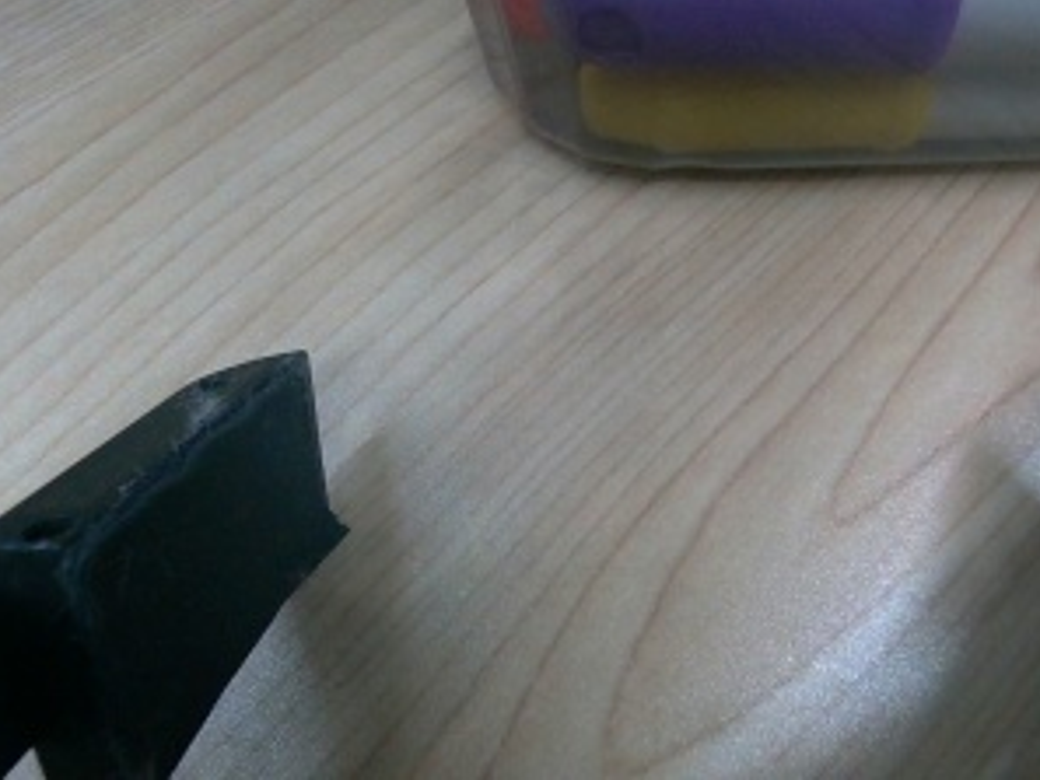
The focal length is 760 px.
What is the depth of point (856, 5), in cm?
8.8
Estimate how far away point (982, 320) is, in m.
0.111
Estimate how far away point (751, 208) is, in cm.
11.8
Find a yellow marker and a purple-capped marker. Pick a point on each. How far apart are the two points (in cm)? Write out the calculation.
Yellow marker: at (670, 110), depth ≈ 10.5 cm
Purple-capped marker: at (663, 1), depth ≈ 8.6 cm
Difference in the image plane ≈ 0.6 cm
Depth difference = 10.5 − 8.6 = 1.9 cm
Distance = √(difference in the image plane² + depth difference²) = √(0.6² + 1.9²) = 2.0 cm
